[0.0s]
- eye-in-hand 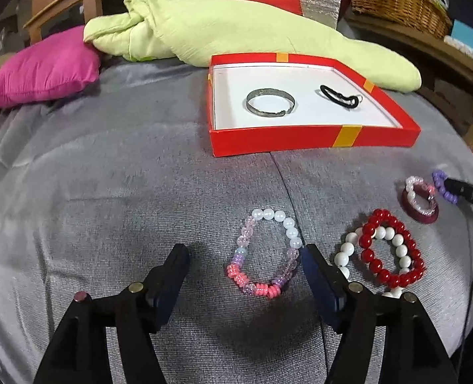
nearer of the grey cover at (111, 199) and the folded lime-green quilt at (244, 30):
the grey cover
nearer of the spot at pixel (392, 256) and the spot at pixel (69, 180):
the spot at pixel (392, 256)
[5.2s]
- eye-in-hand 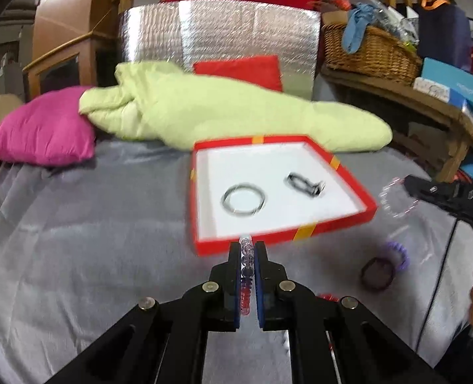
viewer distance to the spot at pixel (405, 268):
19.1 centimeters
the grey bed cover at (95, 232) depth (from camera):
24.6 centimeters
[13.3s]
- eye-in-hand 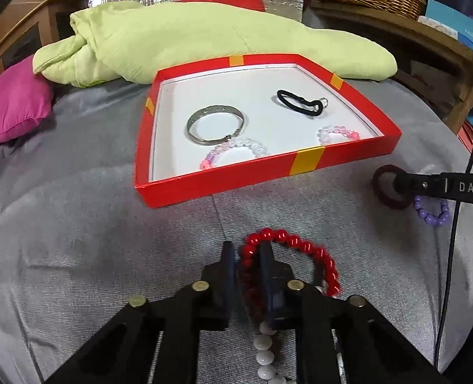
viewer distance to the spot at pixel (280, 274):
8.7 centimeters
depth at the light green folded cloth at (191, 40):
27.1 centimeters
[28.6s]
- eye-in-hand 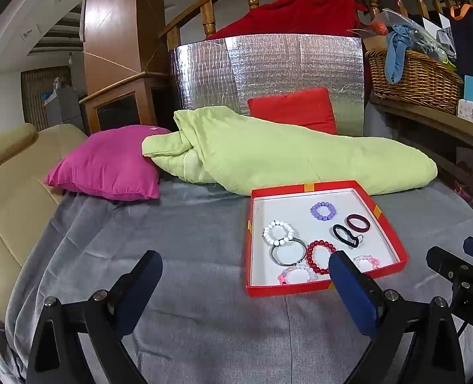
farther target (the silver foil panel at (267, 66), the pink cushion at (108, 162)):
the silver foil panel
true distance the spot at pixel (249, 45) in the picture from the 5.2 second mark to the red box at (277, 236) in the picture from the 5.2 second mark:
95.9 centimeters
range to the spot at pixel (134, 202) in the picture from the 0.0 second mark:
14.5 centimeters
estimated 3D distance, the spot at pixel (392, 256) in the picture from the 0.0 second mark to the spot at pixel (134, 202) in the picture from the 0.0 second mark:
20.3 centimeters
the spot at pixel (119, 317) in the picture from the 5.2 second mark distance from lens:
15.5 centimeters
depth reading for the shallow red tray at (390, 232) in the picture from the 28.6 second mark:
28.7 centimeters
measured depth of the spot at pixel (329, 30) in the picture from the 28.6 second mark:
69.1 centimeters
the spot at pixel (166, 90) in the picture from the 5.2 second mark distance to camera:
38.9 centimeters
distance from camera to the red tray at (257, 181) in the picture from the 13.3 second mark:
16.1 centimeters
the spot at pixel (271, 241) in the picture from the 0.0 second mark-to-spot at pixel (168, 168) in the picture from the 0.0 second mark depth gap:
4.4 centimeters
